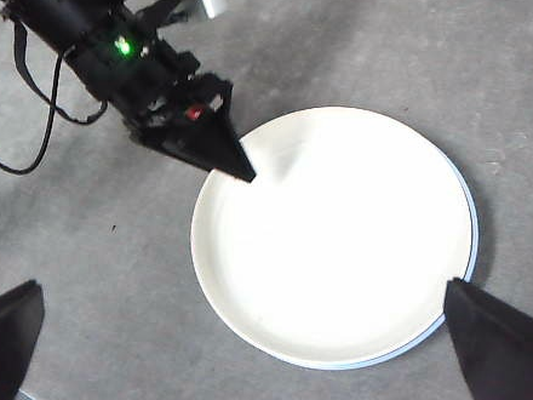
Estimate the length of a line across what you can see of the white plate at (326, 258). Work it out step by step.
Physical span ≈ 19.9 cm
Edges: (262, 349), (402, 125)
Span in the image = √((402 − 262)² + (349 − 125)²) = 264 px
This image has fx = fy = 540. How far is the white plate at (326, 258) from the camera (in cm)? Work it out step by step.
Depth = focal length × physical span ÷ span in the image = 540 × 19.9 ÷ 264 = 40.7 cm
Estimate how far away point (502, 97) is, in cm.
43.9
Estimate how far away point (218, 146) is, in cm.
39.3
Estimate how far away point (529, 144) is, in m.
0.41
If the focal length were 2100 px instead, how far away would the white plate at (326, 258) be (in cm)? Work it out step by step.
Depth = focal length × physical span ÷ span in the image = 2100 × 19.9 ÷ 264 = 158.3 cm
